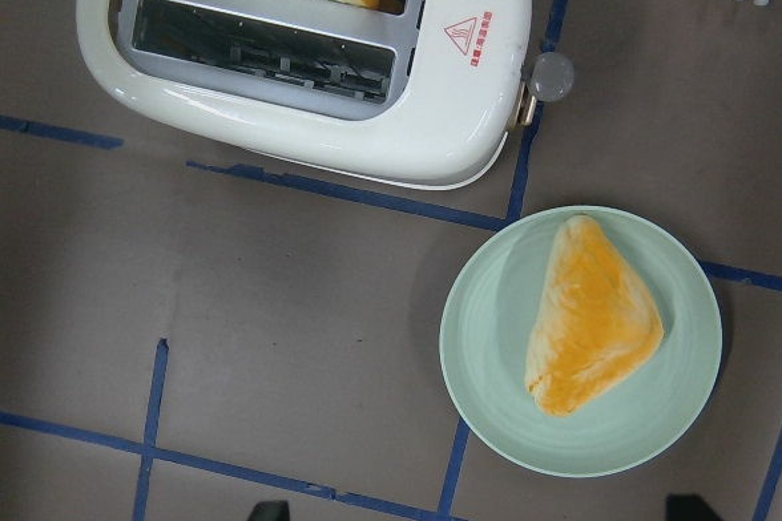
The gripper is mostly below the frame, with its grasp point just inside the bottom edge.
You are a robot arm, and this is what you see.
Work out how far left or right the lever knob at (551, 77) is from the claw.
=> 4.9 cm to the right
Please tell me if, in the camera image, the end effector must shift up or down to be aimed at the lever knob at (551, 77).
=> up
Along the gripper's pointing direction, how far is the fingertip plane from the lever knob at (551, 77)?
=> ~16.2 cm
